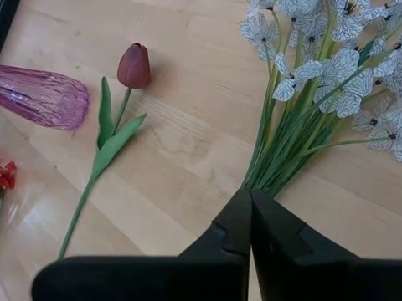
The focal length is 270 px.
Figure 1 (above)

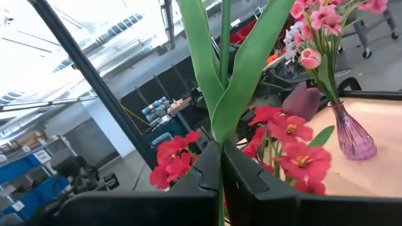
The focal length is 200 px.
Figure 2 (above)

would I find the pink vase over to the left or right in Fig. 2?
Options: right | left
right
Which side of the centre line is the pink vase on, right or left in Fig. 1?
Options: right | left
left
